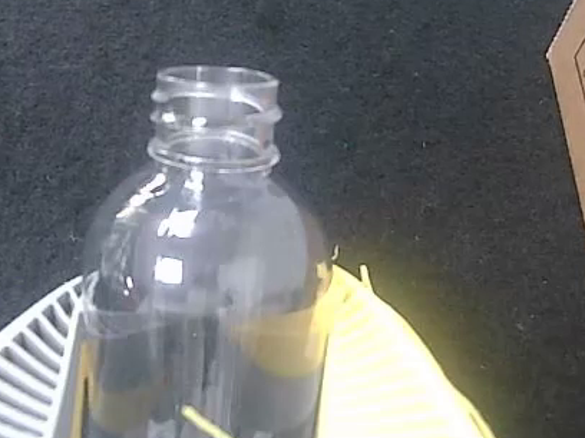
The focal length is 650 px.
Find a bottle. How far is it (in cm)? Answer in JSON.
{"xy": [208, 268], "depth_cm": 10.2}
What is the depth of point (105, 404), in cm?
10.5
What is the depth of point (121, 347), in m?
0.103
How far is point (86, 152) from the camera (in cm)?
22.2
